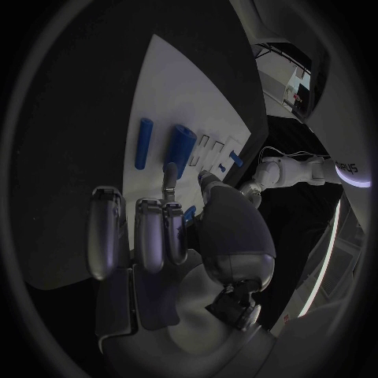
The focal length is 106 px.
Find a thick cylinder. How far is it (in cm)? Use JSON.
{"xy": [182, 149], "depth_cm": 13.0}
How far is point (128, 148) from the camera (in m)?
0.113
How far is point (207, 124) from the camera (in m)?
0.171
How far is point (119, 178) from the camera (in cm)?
13.3
